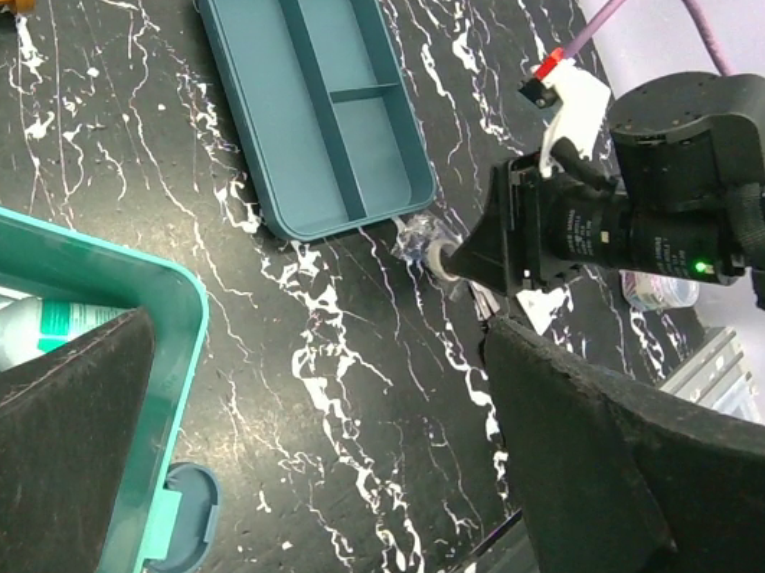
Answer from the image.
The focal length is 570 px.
Is the white bottle at (7, 336) leftwards compared to the claw?
A: Yes
B: No
Answer: A
How far is it, along the gripper's heading, from the fingertips to the white bottle at (7, 336)?
A: 5.9 in
B: 2.7 in
Answer: B
Please estimate the fingertips' distance from the darker teal divided tray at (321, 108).
A: 13.0 in
B: 22.8 in
Answer: A
